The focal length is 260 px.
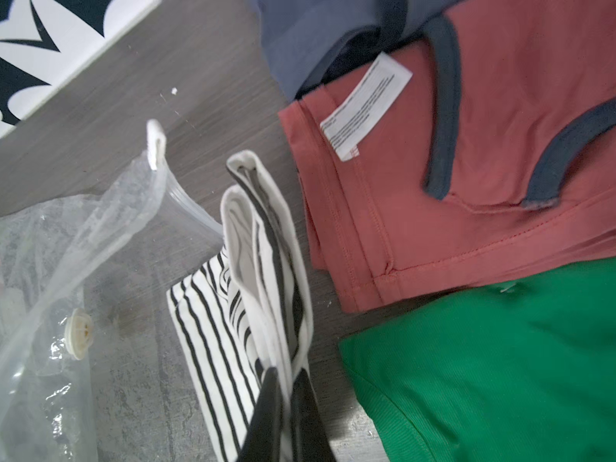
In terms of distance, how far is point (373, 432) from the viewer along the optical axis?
0.730 ft

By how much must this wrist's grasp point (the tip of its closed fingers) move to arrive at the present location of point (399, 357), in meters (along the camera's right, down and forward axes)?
(0.075, 0.041, 0.112)

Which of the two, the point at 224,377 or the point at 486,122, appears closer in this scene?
the point at 486,122

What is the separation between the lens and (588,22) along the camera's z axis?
0.534 feet

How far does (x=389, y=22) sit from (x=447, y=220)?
0.145 meters

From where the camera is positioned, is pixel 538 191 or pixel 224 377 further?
pixel 224 377

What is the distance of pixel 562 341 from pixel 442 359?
7.4 centimetres

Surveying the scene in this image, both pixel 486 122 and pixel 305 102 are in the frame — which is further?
pixel 305 102

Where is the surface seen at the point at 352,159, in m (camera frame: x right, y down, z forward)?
(0.035, -0.053, 0.210)

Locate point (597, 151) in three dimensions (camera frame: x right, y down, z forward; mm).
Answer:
(181, -46, 172)

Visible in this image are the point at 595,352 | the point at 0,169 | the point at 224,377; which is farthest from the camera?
the point at 0,169

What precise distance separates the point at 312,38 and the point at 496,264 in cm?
22.6

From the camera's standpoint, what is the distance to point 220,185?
0.276m

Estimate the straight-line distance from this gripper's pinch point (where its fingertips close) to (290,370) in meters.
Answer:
0.017

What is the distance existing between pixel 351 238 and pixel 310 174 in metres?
0.060

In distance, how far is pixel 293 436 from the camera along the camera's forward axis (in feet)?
0.227

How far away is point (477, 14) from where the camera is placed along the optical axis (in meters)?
0.177

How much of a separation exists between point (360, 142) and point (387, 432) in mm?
209

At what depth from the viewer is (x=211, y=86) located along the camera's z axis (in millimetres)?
291

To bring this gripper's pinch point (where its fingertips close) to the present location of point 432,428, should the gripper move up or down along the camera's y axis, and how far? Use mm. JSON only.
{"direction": "down", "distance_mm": 85}

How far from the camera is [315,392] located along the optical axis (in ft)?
0.782

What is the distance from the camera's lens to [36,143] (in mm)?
397

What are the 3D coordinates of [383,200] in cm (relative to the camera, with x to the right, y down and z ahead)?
(6.0, -2.3, 21.4)

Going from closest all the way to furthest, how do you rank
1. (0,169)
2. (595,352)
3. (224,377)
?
(595,352)
(224,377)
(0,169)

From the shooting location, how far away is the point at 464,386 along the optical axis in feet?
0.651

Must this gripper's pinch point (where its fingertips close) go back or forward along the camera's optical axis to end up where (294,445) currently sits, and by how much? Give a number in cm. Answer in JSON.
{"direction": "back", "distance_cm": 2.9}

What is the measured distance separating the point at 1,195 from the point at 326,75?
22.68 inches
